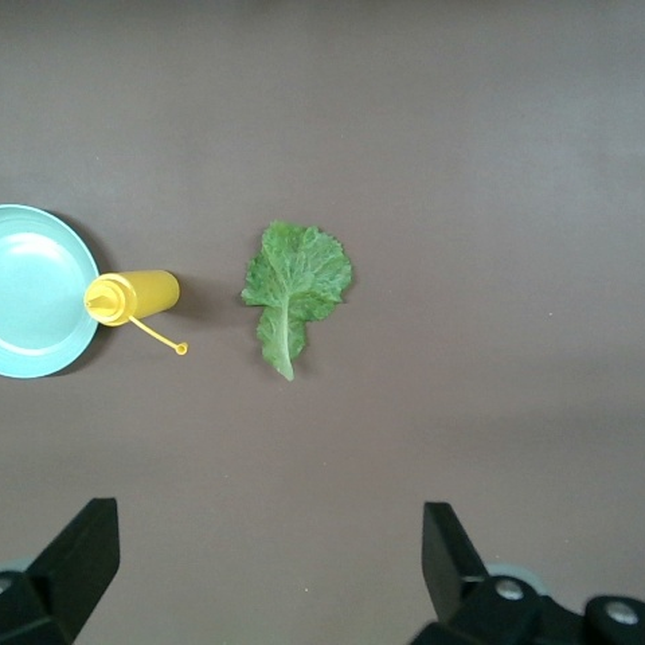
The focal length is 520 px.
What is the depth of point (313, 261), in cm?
57.8
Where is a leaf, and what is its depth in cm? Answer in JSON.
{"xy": [298, 276], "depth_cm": 57.6}
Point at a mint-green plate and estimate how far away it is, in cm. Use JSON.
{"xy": [15, 272], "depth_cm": 60.8}
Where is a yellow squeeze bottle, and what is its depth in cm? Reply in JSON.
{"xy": [125, 296], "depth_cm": 46.2}
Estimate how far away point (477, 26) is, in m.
0.545
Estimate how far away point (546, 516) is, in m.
0.615
